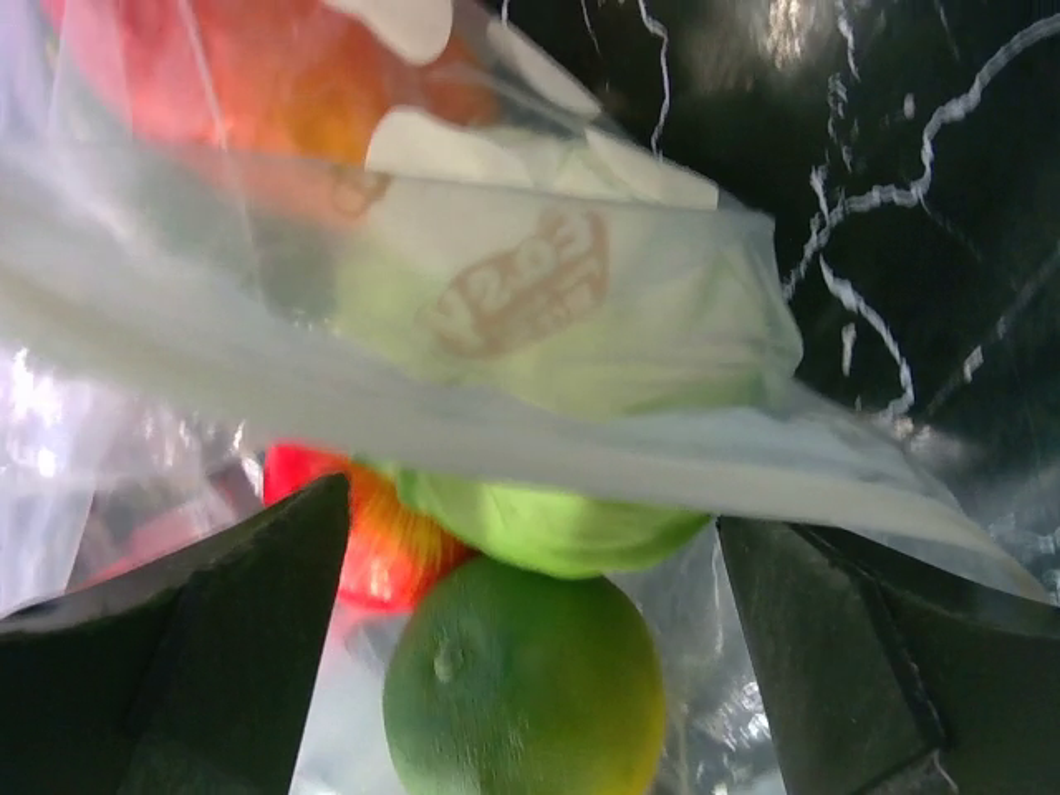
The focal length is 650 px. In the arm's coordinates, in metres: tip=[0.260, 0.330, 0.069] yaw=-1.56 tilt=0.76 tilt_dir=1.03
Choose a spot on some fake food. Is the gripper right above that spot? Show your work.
Fake food: at (565, 315)
Spot straight below the gripper: (528, 489)
Offset right in the picture ≈ -0.004 m
Offset up in the picture ≈ 0.036 m
Picture right, in the arm's axes = (cos(yaw), sin(yaw)) = (cos(-1.56), sin(-1.56)) = (0.011, -1.000)
Picture up, in the arm's axes = (-sin(yaw), cos(yaw)) = (1.000, 0.011)
Move = offset right × picture right + offset up × picture up = -0.004 × (0.011, -1.000) + 0.036 × (1.000, 0.011) = (0.036, 0.004) m
New position = tip + move = (0.260, 0.330) + (0.036, 0.004) = (0.296, 0.334) m
Distance to move = √(0.036² + 0.004²) = 0.036 m
Lined up (within 0.02 m)? 0.036 ≥ 0.02, so no
